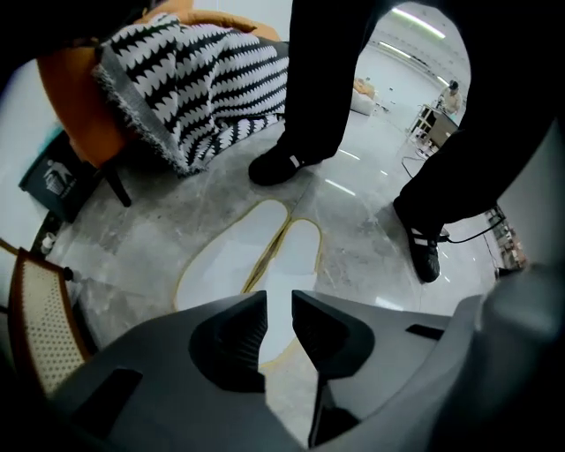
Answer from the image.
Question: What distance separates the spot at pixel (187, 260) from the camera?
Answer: Approx. 21.6 centimetres

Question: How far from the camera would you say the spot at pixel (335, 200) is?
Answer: Approx. 33.6 centimetres

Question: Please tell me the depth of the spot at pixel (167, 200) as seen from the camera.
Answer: Approx. 27.1 centimetres

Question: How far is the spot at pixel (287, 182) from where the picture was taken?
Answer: Approx. 34.6 centimetres

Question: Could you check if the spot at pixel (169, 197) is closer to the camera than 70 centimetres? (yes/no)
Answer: Yes

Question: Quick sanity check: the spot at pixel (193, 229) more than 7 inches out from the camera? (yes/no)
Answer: Yes

